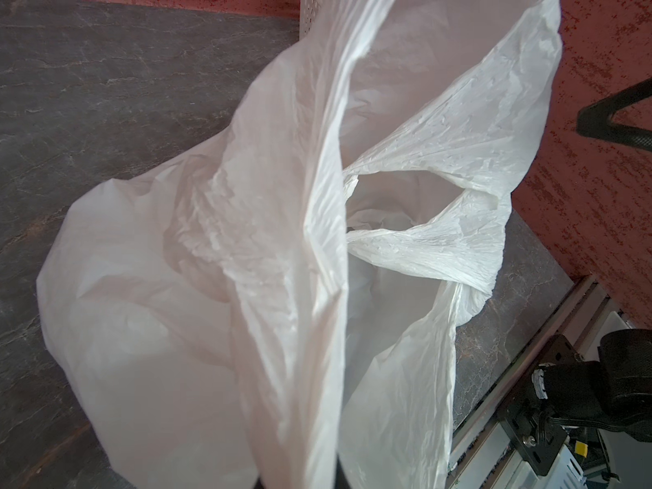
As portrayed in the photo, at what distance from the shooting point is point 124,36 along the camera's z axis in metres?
0.373

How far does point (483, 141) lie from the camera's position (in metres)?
0.154

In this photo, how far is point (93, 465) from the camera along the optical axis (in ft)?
0.610

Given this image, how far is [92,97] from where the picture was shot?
31.1 cm

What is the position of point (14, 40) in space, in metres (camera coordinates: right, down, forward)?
(-0.383, -0.235, 0.300)

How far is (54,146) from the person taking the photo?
26.8 centimetres

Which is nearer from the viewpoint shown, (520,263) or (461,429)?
(461,429)

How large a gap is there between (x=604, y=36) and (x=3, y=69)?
2.804 ft

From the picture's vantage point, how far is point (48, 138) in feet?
0.881

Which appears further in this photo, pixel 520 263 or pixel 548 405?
pixel 520 263

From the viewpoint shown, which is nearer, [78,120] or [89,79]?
[78,120]

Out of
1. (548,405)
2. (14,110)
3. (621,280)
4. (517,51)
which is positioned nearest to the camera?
(517,51)

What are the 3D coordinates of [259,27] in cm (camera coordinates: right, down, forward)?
(-13.1, -39.2, 51.9)

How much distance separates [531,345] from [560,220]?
0.991 feet

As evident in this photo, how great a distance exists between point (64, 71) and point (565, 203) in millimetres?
850

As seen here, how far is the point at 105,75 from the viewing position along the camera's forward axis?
33.2 cm

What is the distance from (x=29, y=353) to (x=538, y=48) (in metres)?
0.374

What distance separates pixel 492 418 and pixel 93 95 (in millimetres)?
612

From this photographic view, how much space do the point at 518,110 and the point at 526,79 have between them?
0.045 feet

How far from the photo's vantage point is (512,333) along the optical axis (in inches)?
16.97

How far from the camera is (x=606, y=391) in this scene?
12.10 inches

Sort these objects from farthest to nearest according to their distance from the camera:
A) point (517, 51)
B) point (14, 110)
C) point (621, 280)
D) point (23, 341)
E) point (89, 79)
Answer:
1. point (621, 280)
2. point (89, 79)
3. point (14, 110)
4. point (23, 341)
5. point (517, 51)

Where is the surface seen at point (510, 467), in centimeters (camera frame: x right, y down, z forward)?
(20.6, 23.5, 33.3)
